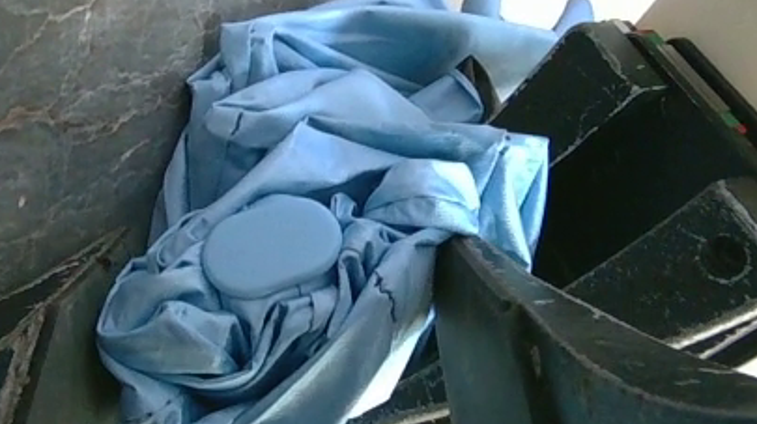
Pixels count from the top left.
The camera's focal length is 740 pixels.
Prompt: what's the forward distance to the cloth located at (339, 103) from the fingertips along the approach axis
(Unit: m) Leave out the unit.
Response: 0.021

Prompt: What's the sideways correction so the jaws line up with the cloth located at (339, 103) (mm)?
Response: 12 right

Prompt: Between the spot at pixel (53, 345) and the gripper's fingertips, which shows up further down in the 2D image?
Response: the spot at pixel (53, 345)

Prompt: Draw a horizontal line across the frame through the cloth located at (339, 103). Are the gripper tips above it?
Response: no

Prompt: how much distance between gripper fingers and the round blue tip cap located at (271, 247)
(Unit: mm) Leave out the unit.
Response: 28

